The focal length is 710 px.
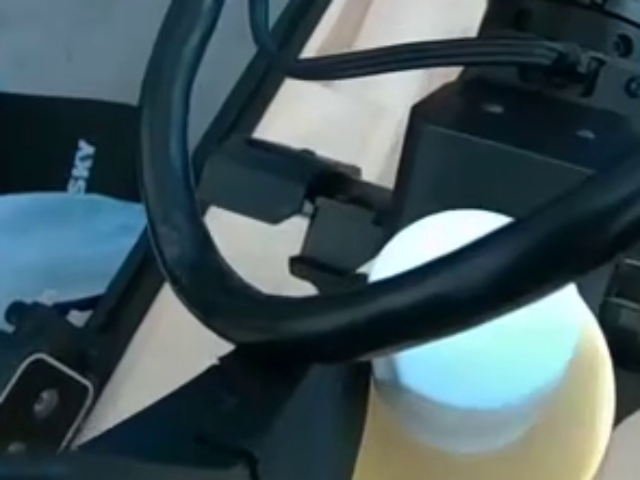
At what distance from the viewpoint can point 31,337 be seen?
0.246 metres

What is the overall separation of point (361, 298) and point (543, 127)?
0.087m

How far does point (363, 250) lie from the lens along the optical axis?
198mm

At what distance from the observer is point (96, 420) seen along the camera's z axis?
11.10 inches

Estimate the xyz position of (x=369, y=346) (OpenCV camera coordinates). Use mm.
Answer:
(6, 11, 75)

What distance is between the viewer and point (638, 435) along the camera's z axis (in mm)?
251

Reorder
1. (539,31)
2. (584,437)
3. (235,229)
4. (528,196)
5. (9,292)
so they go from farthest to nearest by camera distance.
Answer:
(9,292), (235,229), (539,31), (528,196), (584,437)

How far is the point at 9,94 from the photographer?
0.658m

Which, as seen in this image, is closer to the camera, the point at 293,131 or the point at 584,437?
the point at 584,437

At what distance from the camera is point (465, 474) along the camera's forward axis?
0.102 meters

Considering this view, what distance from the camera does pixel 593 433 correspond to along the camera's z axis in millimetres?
101

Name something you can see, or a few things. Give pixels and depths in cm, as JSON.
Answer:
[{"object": "yellow shoulder", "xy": [482, 457], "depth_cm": 10.1}, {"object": "white cap", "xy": [487, 376], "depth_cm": 8.8}]

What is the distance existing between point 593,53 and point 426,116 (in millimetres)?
52

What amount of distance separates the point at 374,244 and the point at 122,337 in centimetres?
13.6

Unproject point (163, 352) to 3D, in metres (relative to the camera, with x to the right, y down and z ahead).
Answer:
(-0.057, 0.042, 0.290)

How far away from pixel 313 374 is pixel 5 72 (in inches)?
58.98

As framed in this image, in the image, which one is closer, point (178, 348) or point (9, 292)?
point (178, 348)

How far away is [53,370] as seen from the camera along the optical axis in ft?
0.830
